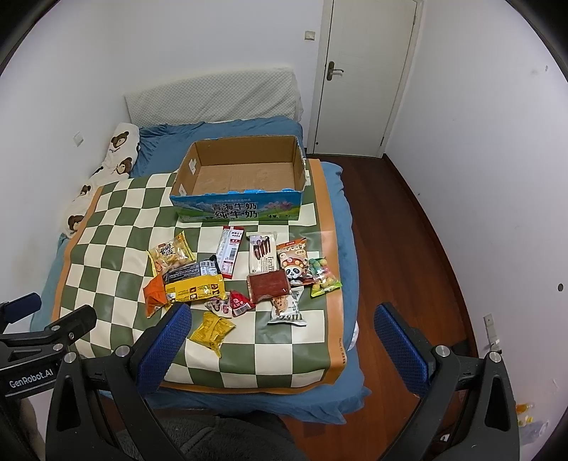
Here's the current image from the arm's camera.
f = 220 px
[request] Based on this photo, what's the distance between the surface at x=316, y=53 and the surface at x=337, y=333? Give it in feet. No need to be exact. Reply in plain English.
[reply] Best guess: 6 feet.
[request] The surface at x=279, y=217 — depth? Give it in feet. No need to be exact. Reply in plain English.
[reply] Roughly 2 feet.
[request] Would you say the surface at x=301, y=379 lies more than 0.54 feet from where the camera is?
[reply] Yes
